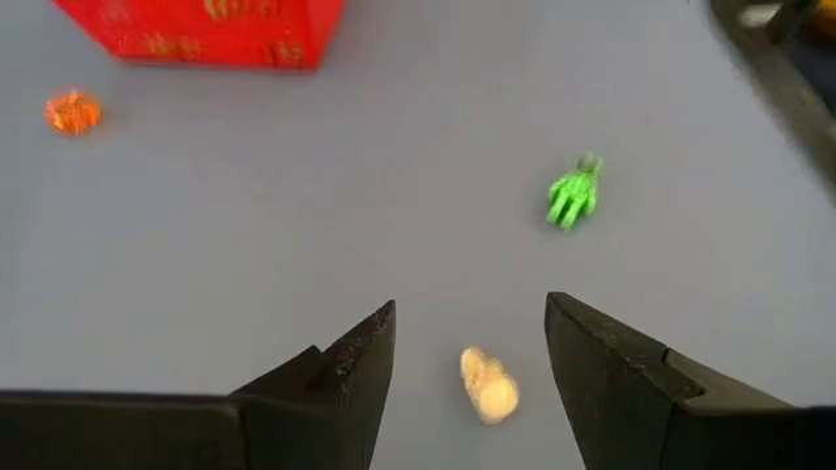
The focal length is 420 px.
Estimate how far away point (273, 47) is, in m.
0.22
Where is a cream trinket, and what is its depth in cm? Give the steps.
Position in the image: (487, 384)
Edges: (469, 348), (506, 416)
Apparent span = sqrt((506 - 469)**2 + (416 - 348)**2) = 77 px
Real span ~ 2.5 cm
Distance = focal length * real span / apparent span = 420 * 2.5 / 77 = 13.6 cm
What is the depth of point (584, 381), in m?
0.08
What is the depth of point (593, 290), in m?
0.17
